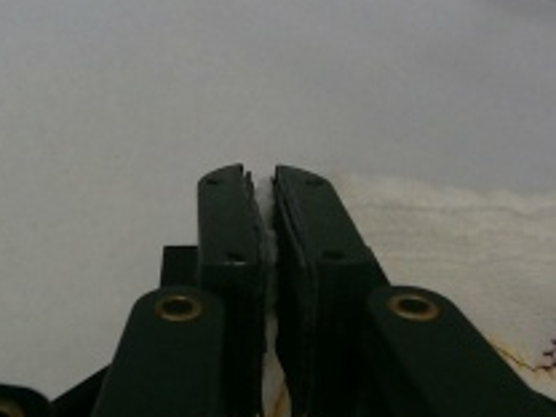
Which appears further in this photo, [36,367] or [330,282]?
[36,367]

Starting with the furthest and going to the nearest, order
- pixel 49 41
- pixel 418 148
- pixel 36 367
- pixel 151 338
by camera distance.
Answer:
pixel 49 41 > pixel 418 148 > pixel 36 367 > pixel 151 338

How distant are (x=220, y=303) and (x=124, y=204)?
95 mm

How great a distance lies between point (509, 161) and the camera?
155 millimetres

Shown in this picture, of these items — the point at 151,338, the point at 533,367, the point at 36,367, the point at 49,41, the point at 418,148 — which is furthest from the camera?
the point at 49,41

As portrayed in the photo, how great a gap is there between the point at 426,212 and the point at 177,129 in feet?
0.249

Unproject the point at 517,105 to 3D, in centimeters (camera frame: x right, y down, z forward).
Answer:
(6.4, -2.8, 16.4)

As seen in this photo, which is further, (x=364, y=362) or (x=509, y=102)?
(x=509, y=102)

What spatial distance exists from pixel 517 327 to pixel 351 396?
0.039 m

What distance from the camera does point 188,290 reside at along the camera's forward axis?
0.242 feet

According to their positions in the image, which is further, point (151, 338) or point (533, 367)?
point (533, 367)

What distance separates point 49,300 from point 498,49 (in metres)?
0.144

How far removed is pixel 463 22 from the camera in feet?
0.590

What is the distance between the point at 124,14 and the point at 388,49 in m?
0.092

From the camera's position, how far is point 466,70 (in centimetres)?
17.1

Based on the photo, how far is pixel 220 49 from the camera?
18.4 centimetres

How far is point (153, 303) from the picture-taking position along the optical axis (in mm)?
71

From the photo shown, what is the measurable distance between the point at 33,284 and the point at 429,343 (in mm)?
117

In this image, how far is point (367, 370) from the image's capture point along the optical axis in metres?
0.075

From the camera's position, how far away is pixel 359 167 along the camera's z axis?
15.9 cm

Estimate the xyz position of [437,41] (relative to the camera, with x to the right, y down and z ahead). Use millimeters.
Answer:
(47, -50, 177)

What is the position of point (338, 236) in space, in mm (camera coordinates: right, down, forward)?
(8, 4, 84)

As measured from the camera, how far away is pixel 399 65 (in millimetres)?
174
